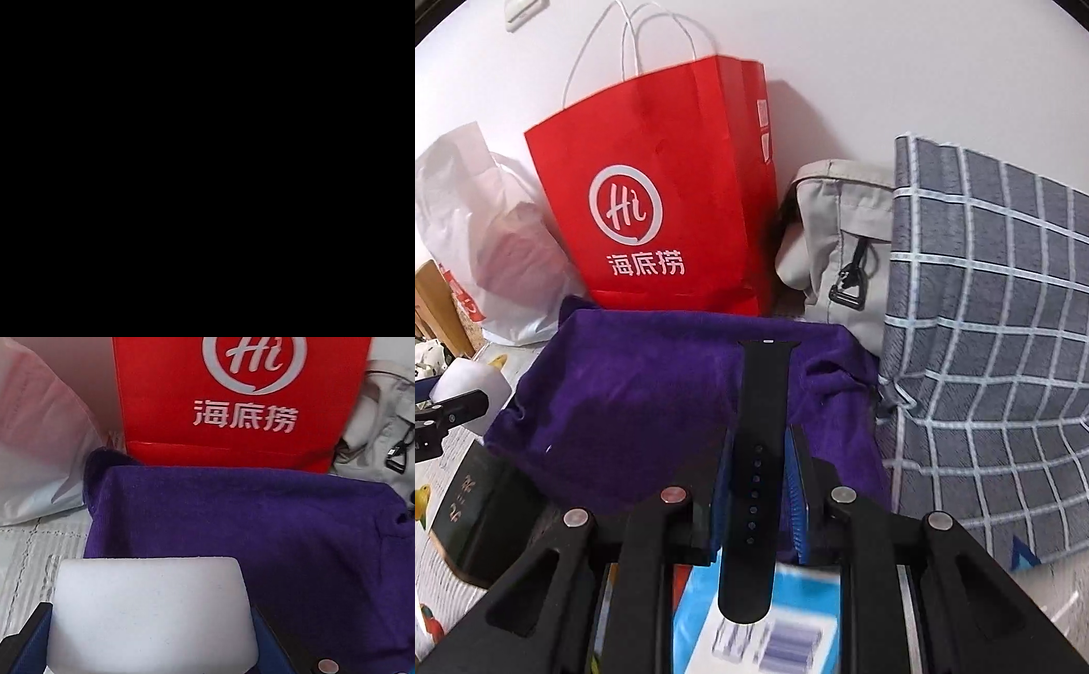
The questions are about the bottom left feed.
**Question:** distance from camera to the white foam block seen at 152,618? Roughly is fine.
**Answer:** 10 cm

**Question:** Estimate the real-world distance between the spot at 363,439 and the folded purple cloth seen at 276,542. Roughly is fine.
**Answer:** 17 cm

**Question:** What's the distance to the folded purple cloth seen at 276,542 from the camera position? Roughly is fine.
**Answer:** 28 cm

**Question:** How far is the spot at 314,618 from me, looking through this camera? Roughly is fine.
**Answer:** 23 cm

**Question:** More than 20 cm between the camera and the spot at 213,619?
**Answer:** no

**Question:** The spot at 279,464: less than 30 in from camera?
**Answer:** yes

